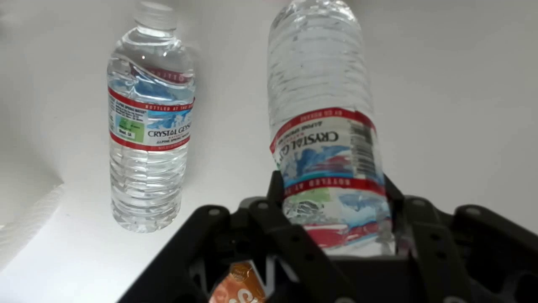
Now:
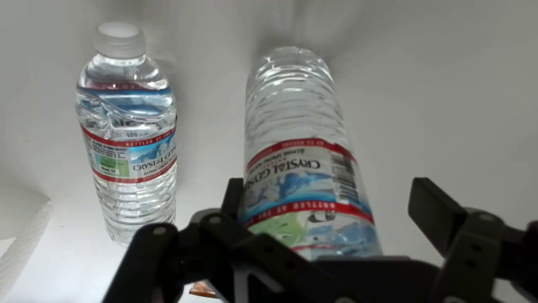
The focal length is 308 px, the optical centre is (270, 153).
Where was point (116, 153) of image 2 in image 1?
[135, 115]
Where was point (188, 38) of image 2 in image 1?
[215, 29]
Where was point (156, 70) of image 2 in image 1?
[183, 48]
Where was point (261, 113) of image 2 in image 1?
[273, 82]
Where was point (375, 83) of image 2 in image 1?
[385, 88]
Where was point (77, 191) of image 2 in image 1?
[90, 177]
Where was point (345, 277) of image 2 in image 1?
on the gripper
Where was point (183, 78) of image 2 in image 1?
[205, 66]
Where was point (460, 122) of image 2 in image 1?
[468, 138]
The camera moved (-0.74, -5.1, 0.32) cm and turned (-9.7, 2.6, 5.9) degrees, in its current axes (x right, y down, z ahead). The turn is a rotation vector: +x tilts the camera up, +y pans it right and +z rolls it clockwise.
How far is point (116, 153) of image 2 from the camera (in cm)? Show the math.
Same point in image 1: (135, 115)
Lens distortion: small
With the camera's turn undone = (135, 115) rotated by (9.7, -2.6, -5.9) degrees = (107, 75)
Shift in y = 75 - 153 = -78 px
Pixels from centre = 75 - 153 = -78 px
Depth = (focal length × move down - pixels from centre × move ahead) / shift = (308 × (-5.1) - (-78) × 0.32) / (-78) = (-1570.8 - (-24.96)) / (-78) = -1545.84 / (-78) = 19.8 cm
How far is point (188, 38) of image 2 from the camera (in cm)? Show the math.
Same point in image 1: (215, 29)
Lens distortion: small
With the camera's turn undone = (215, 29) rotated by (9.7, -2.6, -5.9) degrees = (178, -30)
Shift in y = -30 - 38 = -68 px
Pixels from centre = -30 - 153 = -183 px
Depth = (focal length × move down - pixels from centre × move ahead) / shift = (308 × (-5.1) - (-183) × 0.32) / (-68) = (-1570.8 - (-58.56)) / (-68) = -1512.24 / (-68) = 22.2 cm
